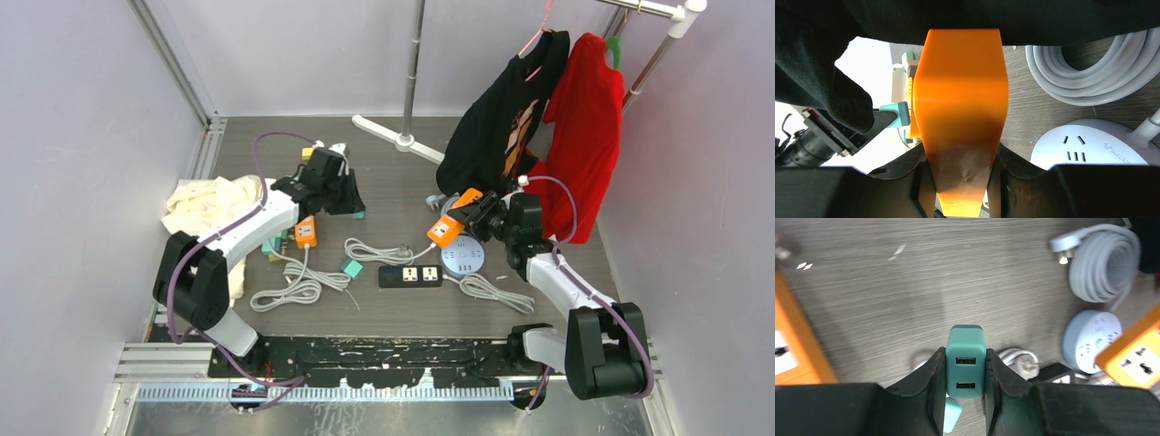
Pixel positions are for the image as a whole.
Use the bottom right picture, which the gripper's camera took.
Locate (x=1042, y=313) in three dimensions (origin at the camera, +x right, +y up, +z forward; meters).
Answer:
(0.118, 0.023, 0.308)

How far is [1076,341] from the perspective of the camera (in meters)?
0.312

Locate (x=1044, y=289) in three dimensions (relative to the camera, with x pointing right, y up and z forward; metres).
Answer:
(0.118, 0.059, 0.299)

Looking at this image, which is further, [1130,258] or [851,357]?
[1130,258]

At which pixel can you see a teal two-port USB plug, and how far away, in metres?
(966, 338), 0.130 metres

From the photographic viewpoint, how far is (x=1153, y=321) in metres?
0.213

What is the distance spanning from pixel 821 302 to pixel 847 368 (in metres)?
0.078

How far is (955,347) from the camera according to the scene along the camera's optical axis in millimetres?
121

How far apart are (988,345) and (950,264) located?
0.124 metres

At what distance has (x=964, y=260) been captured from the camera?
245mm

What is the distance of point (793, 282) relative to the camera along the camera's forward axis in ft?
0.620

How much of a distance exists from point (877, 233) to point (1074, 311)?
1.031ft

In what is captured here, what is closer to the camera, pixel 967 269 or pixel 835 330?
pixel 835 330

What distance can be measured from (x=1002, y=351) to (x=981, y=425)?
0.126 m

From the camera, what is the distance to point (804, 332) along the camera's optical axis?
0.181 metres

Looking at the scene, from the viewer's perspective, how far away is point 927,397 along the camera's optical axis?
6.8cm

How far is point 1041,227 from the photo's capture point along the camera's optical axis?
274 mm

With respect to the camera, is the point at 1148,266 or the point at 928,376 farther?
the point at 1148,266
